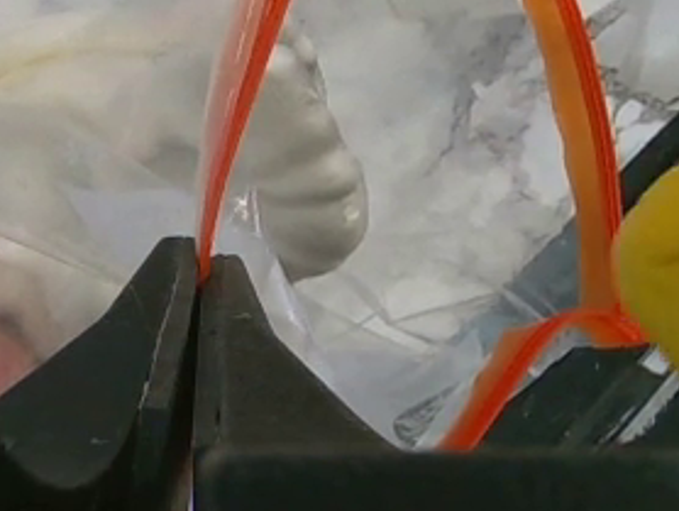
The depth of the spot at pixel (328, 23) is 35.6 centimeters.
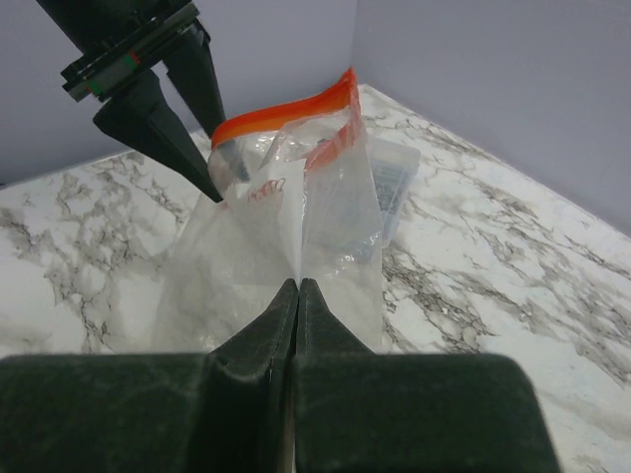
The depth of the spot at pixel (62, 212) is 48.4 centimeters.
